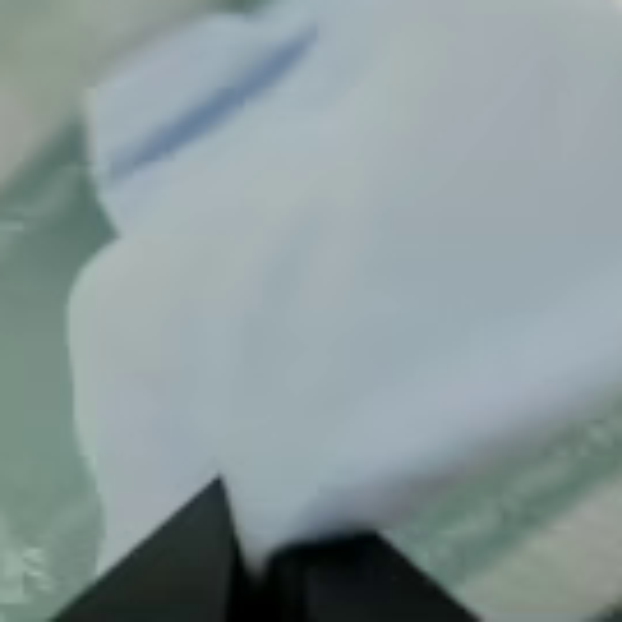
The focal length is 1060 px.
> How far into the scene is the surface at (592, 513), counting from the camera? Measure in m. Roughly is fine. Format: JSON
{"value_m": 0.46}
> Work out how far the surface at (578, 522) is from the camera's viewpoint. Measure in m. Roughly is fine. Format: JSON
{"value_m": 0.46}
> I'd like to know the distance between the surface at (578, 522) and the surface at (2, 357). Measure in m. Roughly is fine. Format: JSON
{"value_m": 0.26}
